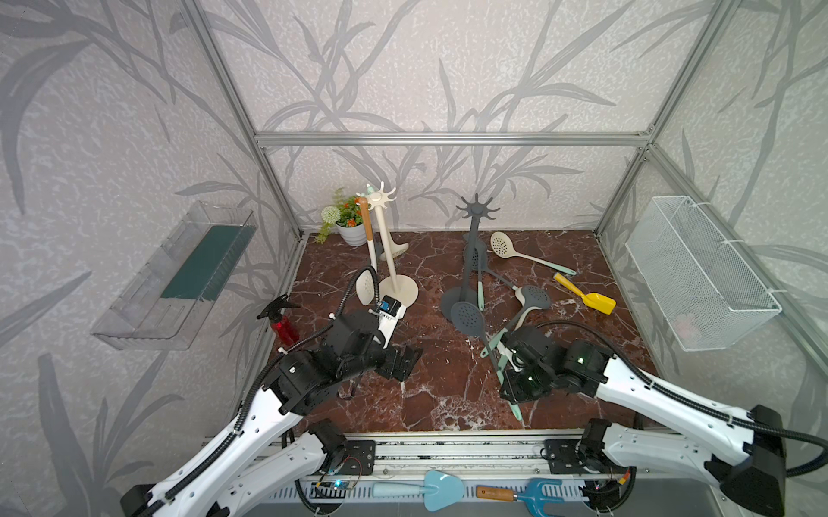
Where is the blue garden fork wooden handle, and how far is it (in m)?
(536, 487), 0.698 m
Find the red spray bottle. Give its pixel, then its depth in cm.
(283, 329), 88.3 cm
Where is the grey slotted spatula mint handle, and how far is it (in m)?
(478, 248), 1.114 m
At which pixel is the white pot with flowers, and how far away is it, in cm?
(343, 215), 107.8 cm
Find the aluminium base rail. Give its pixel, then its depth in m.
(466, 456), 0.764 m
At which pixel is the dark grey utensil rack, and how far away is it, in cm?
(477, 209), 72.0 cm
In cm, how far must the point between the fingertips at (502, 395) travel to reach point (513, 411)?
4.8
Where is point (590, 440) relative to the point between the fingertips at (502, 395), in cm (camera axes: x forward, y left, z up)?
-7.4, -16.8, -6.2
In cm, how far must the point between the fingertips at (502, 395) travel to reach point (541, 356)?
21.9
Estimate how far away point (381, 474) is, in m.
0.73
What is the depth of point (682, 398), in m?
0.45
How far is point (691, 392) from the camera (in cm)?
84.1
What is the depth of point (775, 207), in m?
0.64
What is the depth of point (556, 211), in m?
1.22
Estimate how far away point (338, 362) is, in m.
0.49
